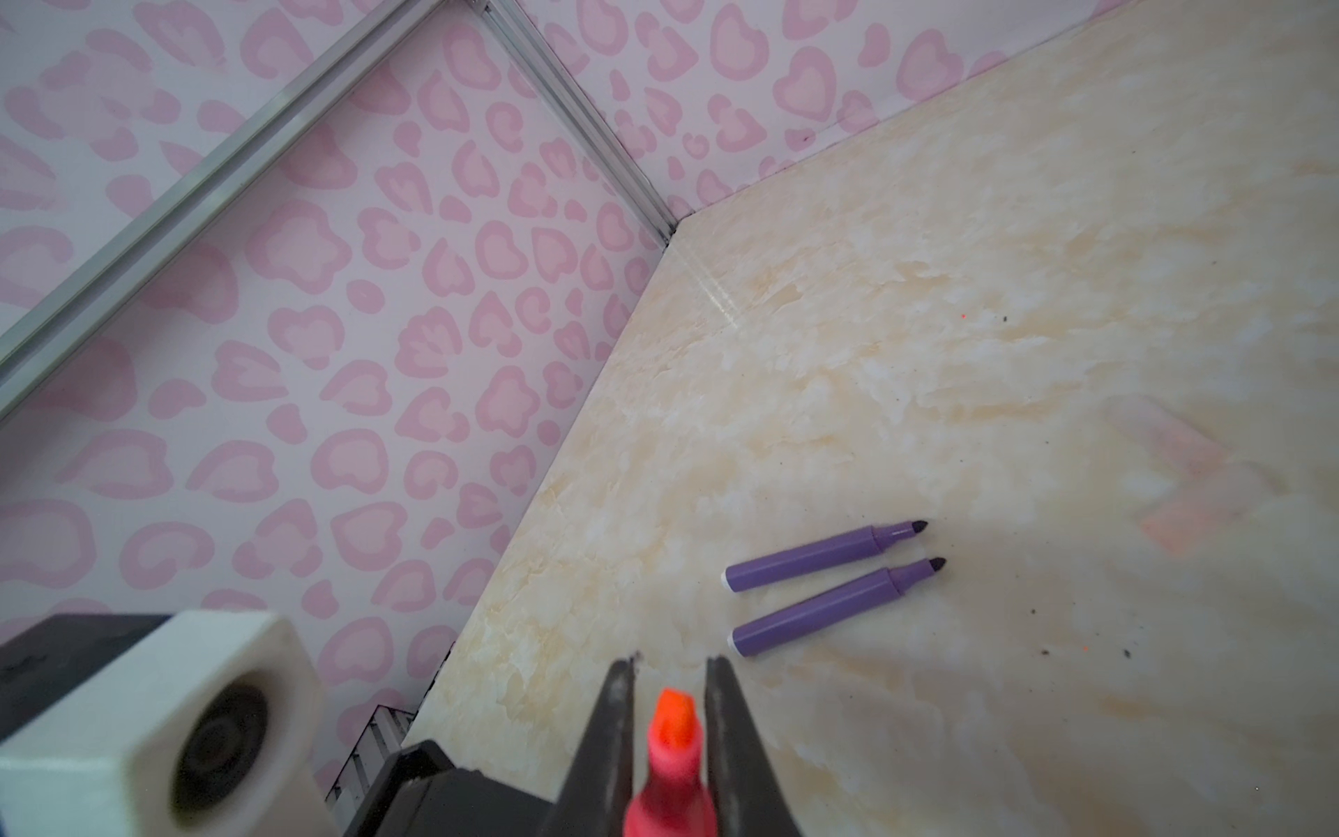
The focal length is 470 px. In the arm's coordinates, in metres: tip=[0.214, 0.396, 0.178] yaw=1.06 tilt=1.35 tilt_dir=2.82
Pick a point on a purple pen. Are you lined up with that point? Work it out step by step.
Purple pen: at (886, 585)
Spot straight below the gripper: (942, 814)
Offset right in the picture ≈ 0.011 m (as if seen from straight overhead; perspective puts the point's pixel left of the landing spot)
Offset up in the picture ≈ 0.082 m
Picture right, in the arm's axes = (cos(yaw), sin(yaw)) = (cos(1.06), sin(1.06)) = (0.489, 0.872)
Picture up, in the arm's axes = (-sin(yaw), cos(yaw)) = (-0.872, 0.489)
Move = offset right × picture right + offset up × picture up = 0.011 × (0.489, 0.872) + 0.082 × (-0.872, 0.489) = (-0.066, 0.050) m
New position = tip + move = (0.214, 0.396) + (-0.066, 0.050) = (0.148, 0.446) m
Distance to move = √((-0.066)² + 0.050²) = 0.083 m
Lined up (within 0.02 m)? 0.083 ≥ 0.02, so no
